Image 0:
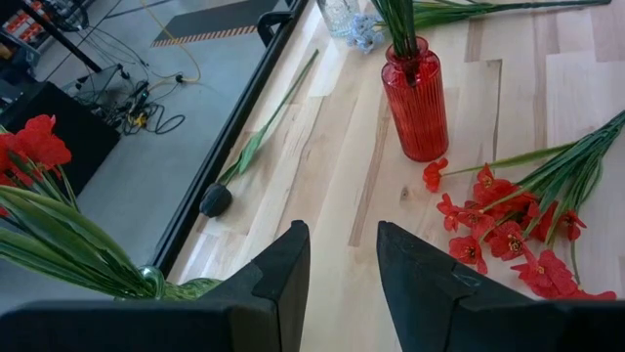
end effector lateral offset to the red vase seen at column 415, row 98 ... Right 3.0 inches.
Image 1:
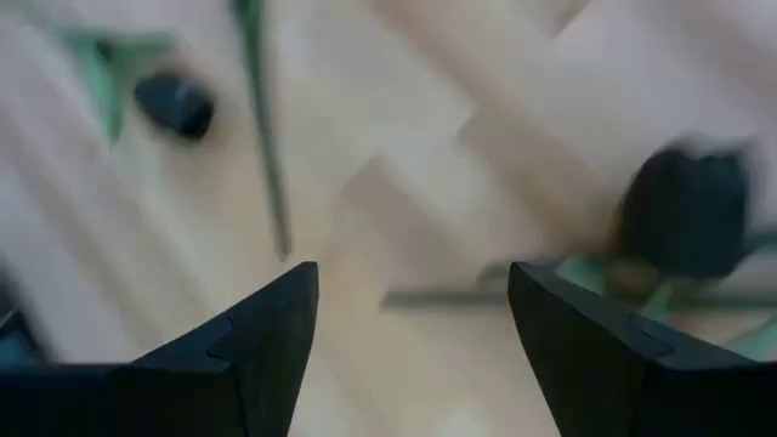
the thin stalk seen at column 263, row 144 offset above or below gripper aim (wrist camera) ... Up 0.7 inches.
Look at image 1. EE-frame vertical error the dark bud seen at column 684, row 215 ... Up 0.6 inches.
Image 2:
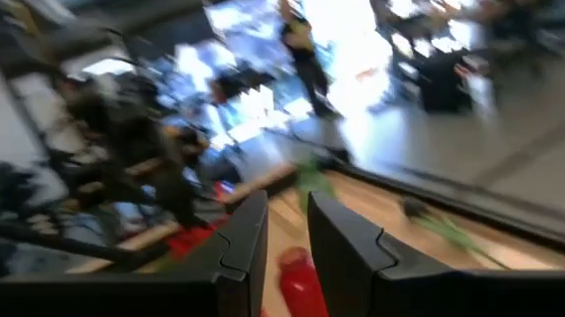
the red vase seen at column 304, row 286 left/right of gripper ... Right.
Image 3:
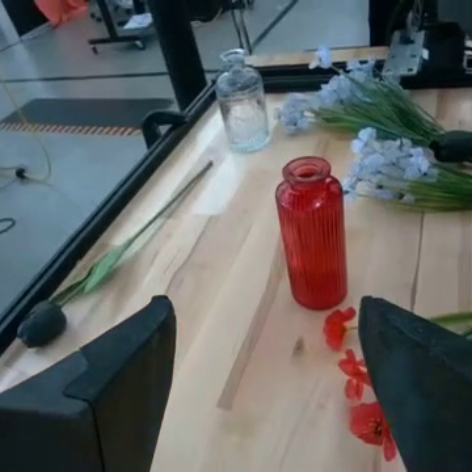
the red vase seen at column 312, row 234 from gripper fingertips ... 8.4 inches.
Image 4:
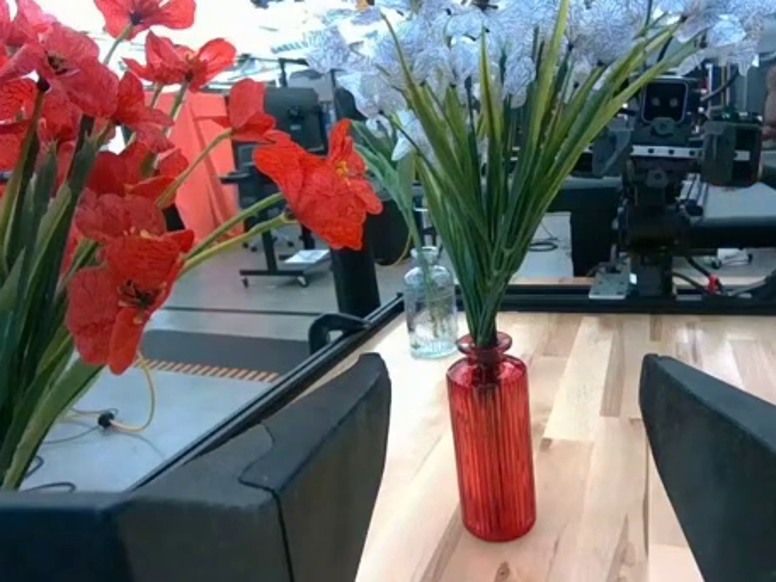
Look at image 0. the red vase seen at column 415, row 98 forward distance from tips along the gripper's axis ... 7.5 inches.
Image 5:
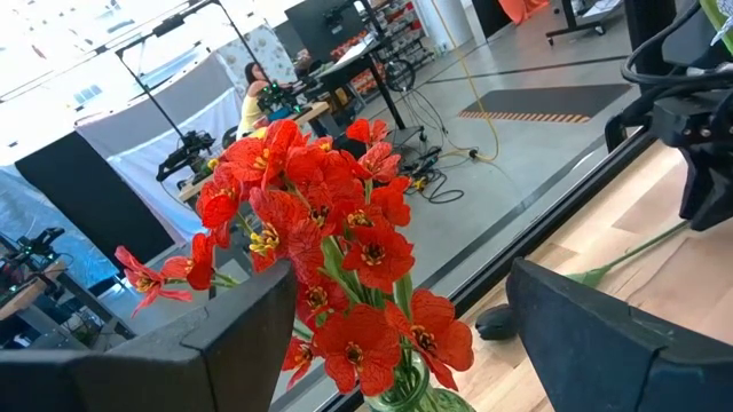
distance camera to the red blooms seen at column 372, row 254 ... 5.9 inches.
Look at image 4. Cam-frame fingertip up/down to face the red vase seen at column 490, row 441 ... Down.
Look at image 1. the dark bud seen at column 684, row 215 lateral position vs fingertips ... Right 3.1 inches.
